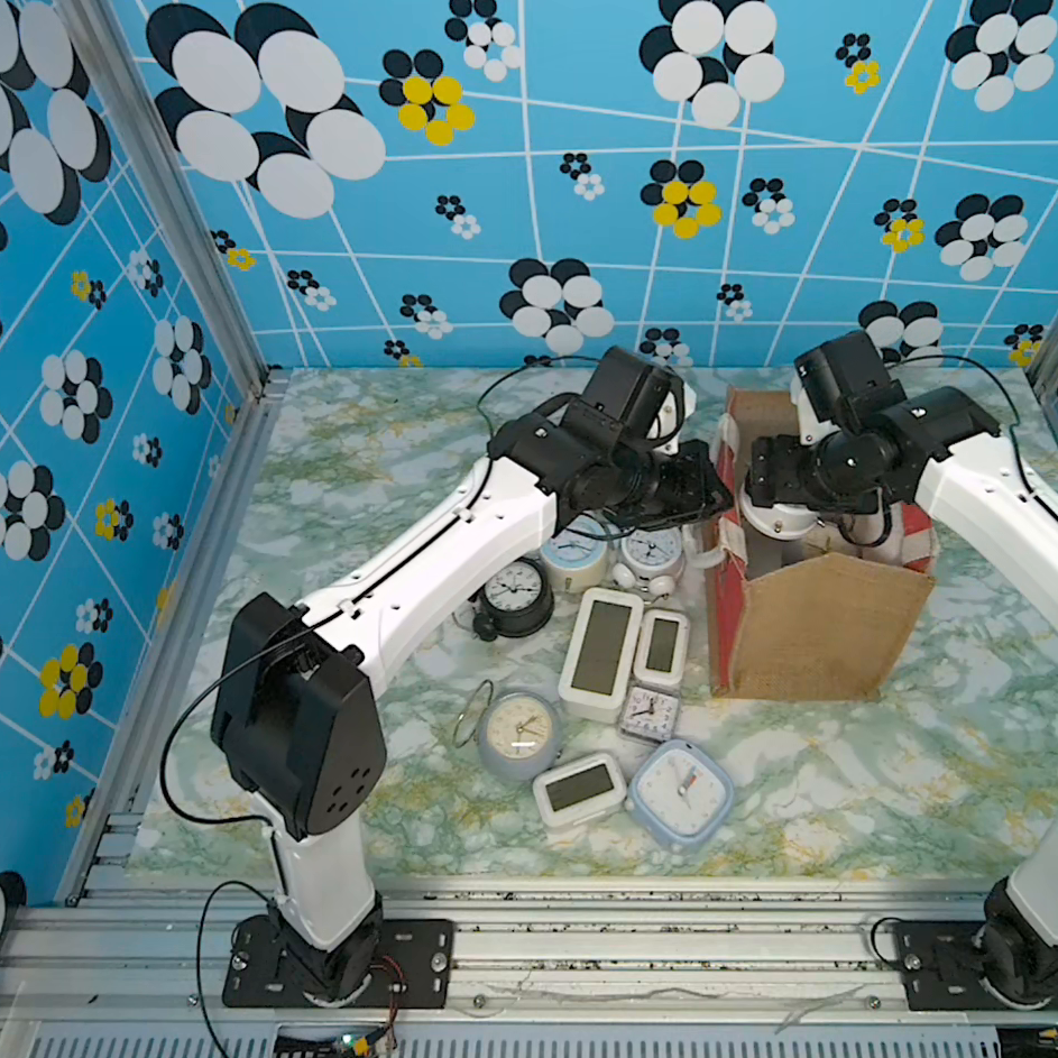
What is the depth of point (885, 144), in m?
0.991
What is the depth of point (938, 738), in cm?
89.0
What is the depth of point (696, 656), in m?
0.941
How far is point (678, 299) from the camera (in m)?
1.173
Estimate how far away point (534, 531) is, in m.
0.571
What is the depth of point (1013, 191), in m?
1.035
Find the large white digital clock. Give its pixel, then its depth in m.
(597, 677), 0.891 m
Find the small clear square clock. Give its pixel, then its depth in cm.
(647, 714), 88.1 cm
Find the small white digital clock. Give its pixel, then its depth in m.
(661, 659), 0.916 m
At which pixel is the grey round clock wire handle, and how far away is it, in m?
(516, 732), 0.847 m
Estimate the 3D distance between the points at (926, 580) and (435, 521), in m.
0.448
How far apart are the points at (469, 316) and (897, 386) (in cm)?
69.9
